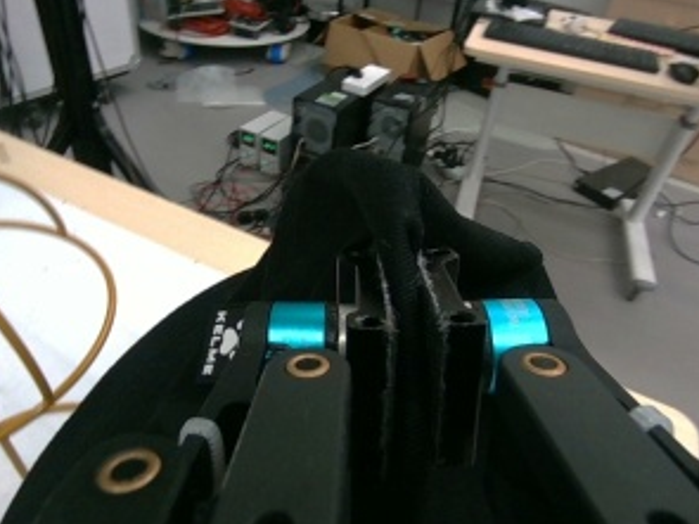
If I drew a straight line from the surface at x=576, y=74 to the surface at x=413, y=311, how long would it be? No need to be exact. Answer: 134 cm
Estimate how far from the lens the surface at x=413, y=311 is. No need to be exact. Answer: 9 cm
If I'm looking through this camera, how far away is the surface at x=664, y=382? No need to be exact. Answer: 137 cm
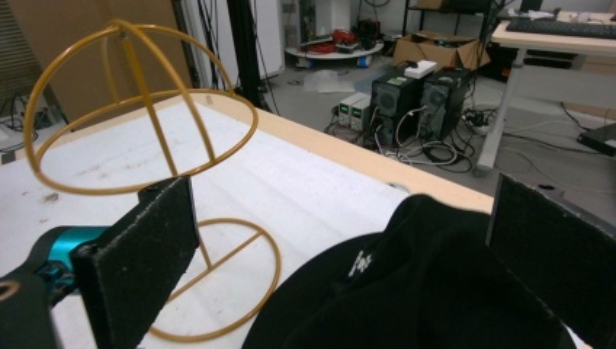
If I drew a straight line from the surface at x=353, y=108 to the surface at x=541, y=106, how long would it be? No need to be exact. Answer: 134 cm
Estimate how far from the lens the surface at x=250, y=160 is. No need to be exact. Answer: 53 cm
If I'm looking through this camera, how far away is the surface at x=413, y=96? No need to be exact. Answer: 168 cm
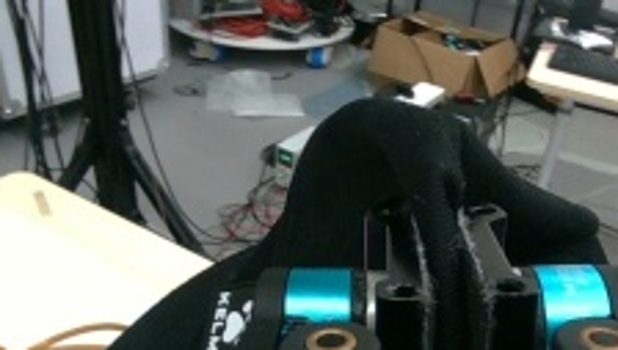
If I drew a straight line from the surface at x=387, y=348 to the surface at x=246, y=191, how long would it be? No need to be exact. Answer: 202 cm
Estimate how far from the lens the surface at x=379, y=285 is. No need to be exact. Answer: 8 cm
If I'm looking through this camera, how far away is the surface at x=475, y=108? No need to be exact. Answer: 198 cm
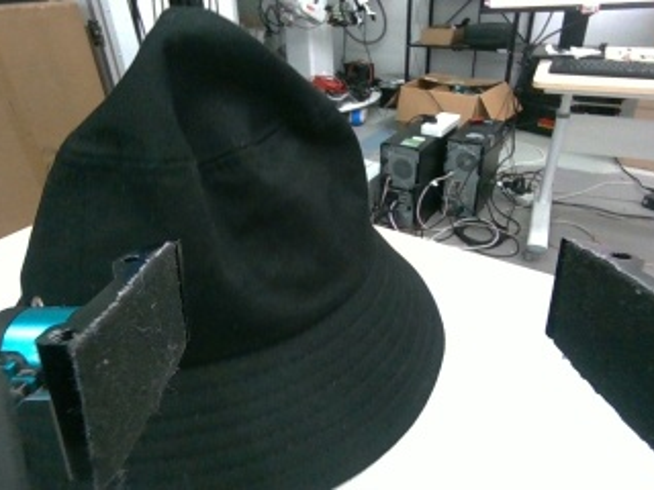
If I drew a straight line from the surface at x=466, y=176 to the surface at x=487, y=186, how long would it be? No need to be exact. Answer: 18 cm
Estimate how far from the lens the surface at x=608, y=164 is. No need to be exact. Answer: 233 cm
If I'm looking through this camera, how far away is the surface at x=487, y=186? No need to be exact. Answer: 193 cm
